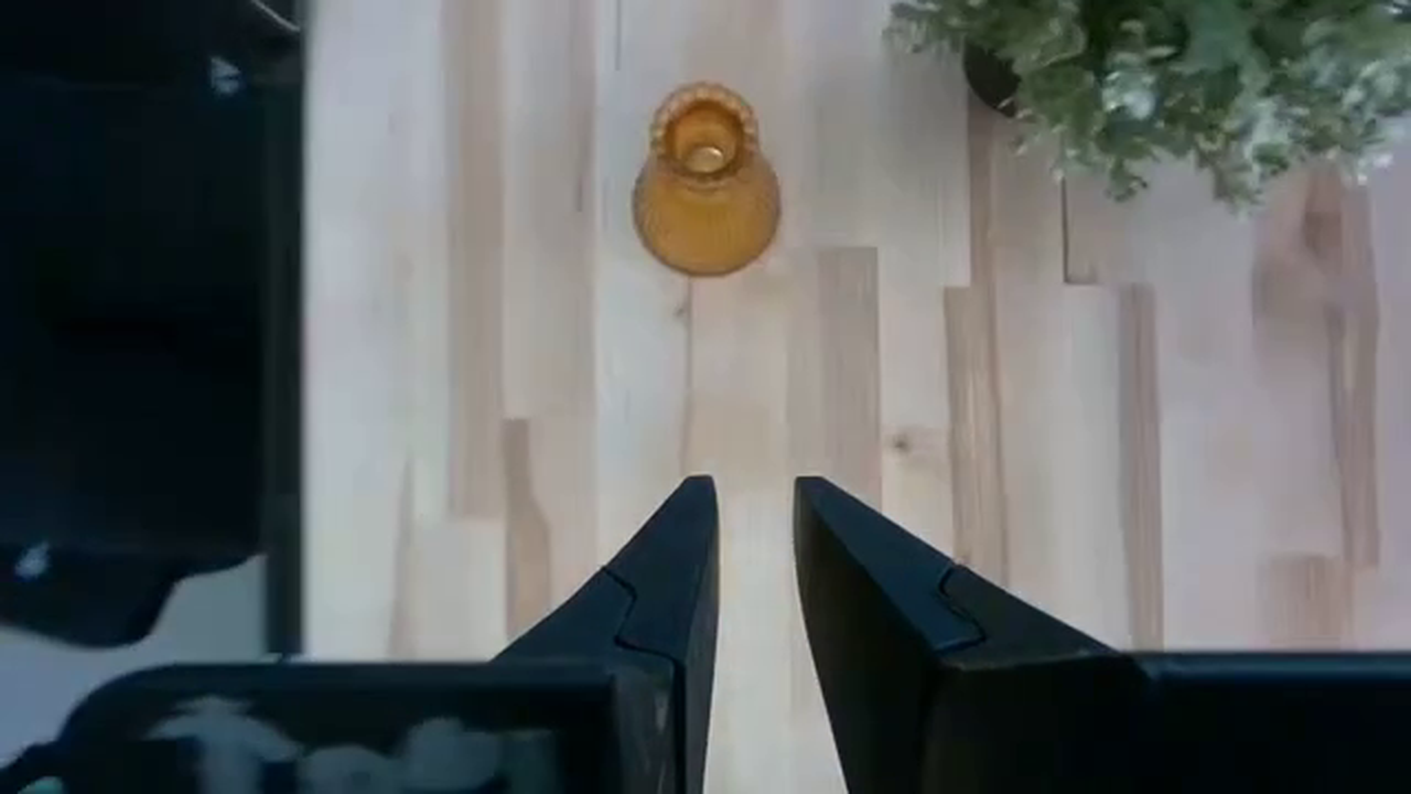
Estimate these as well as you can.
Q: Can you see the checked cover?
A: nope
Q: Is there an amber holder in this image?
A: yep
